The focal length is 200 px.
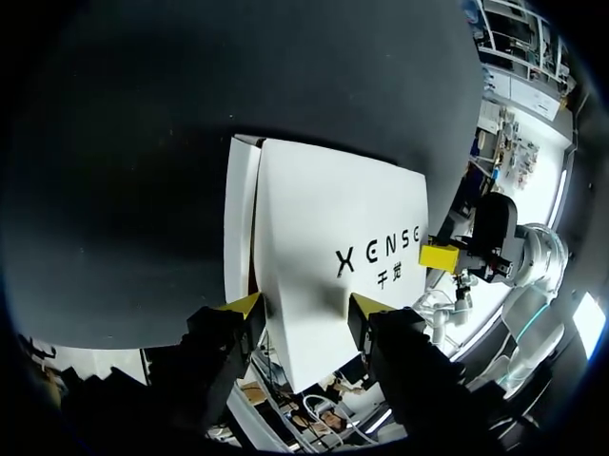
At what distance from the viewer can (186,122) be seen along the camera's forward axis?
0.086 m

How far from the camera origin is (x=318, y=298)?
10.2 cm

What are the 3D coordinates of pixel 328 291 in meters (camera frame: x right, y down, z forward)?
(0.012, 0.038, 0.107)

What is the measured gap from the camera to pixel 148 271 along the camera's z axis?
0.362ft

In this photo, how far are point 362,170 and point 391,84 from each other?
119mm

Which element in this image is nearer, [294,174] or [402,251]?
[294,174]

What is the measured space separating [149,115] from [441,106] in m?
0.361

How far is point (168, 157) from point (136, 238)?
5.8cm

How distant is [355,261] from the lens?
0.120 meters

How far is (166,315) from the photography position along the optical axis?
135 mm

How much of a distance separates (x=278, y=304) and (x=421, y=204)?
0.184 m

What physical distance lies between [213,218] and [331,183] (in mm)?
81

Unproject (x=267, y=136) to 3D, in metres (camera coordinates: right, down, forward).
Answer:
(-0.025, -0.057, 0.121)

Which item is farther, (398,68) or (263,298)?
(398,68)

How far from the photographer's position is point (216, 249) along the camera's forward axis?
138mm

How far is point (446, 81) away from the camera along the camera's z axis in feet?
0.676

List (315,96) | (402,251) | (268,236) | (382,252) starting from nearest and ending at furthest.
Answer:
(268,236), (315,96), (382,252), (402,251)

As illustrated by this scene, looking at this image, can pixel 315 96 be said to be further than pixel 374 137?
No

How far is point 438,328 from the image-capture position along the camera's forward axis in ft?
3.284

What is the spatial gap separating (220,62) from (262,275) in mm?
121

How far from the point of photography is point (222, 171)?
11.4 centimetres

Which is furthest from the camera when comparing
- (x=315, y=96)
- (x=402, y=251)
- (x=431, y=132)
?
(x=431, y=132)

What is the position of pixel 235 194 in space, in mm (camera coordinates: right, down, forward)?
(-38, -16, 103)
